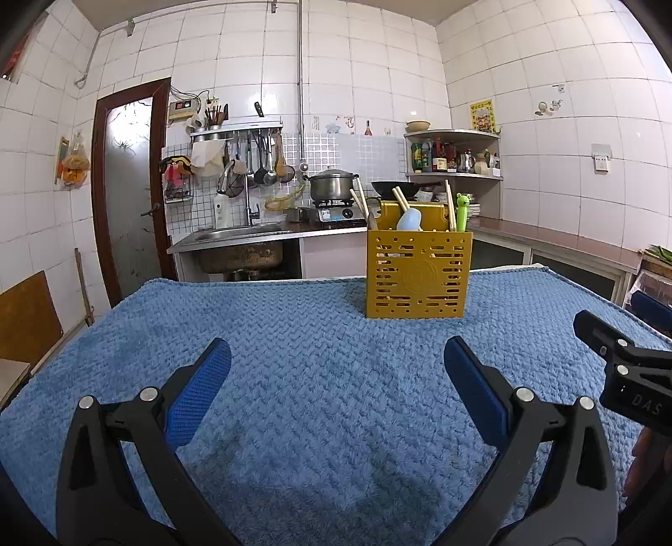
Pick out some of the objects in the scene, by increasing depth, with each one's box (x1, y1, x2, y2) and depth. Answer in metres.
1. green plastic utensil: [457, 193, 470, 232]; 0.337 m
2. yellow utensil holder: [366, 201, 472, 318]; 0.349 m
3. wooden chopsticks: [350, 179, 378, 230]; 0.400 m
4. gas stove: [308, 201, 366, 229]; 1.249 m
5. metal sink: [193, 223, 290, 242]; 1.283 m
6. silver cooking pot: [304, 169, 359, 202]; 1.332 m
7. hanging metal ladle: [263, 129, 278, 186]; 1.462 m
8. glass sauce bottle: [431, 137, 446, 172]; 1.670 m
9. yellow bowl: [406, 121, 430, 133]; 1.711 m

